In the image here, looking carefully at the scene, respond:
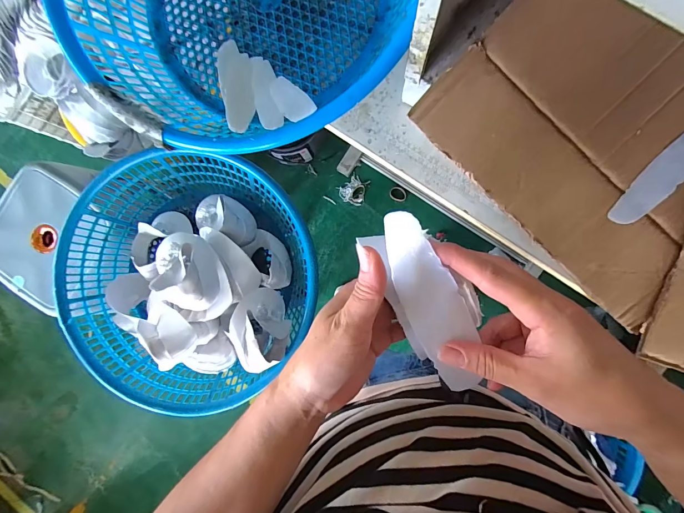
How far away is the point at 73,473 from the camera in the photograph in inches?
51.94

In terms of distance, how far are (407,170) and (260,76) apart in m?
0.267

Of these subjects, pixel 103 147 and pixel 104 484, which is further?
pixel 104 484

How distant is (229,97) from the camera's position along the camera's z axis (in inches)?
19.18

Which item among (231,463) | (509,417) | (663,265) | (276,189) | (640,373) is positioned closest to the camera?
(640,373)

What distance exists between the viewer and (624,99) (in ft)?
1.299

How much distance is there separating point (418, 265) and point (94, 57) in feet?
1.686

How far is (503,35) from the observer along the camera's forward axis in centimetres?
40.1

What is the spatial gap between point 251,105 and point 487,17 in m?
0.332

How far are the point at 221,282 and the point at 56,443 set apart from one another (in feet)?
4.351

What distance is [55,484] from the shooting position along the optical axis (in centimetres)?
133.7

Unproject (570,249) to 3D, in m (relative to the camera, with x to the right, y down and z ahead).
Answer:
(0.287, -0.009, 0.414)

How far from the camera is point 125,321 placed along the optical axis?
72.0 centimetres

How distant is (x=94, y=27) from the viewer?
1.498ft

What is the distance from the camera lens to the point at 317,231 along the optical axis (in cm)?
122.1

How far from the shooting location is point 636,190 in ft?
1.307

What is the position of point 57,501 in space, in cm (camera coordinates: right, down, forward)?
(-116.0, 99.9, 134.3)

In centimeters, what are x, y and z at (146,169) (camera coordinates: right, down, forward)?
(-39.9, -17.8, 67.3)

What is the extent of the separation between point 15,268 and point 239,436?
887 millimetres

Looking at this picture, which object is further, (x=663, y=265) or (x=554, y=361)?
(x=663, y=265)

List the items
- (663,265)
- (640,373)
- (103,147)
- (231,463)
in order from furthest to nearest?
1. (103,147)
2. (663,265)
3. (231,463)
4. (640,373)

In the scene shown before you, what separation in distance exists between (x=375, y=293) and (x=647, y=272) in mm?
401

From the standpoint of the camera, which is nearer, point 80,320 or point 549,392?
point 549,392
